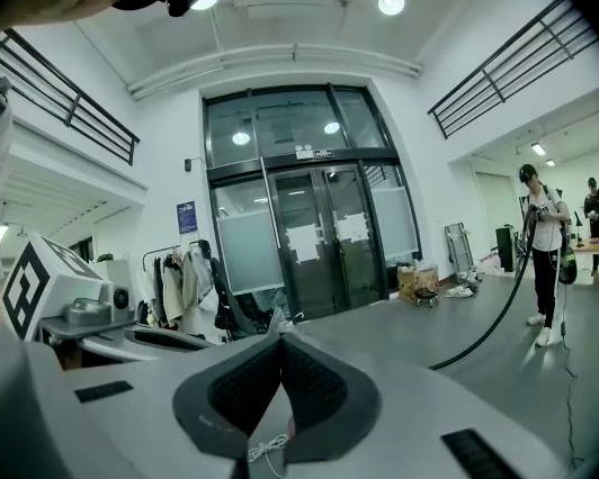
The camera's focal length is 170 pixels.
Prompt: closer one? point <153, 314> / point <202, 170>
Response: point <153, 314>

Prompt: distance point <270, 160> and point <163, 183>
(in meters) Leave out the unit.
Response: 1.76

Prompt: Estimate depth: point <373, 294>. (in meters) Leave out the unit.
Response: 2.78

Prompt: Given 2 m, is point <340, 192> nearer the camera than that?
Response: No.

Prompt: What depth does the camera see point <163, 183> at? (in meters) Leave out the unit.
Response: 2.13

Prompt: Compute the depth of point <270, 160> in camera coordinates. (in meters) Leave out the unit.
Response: 2.60

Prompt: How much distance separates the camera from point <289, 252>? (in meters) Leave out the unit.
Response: 2.63

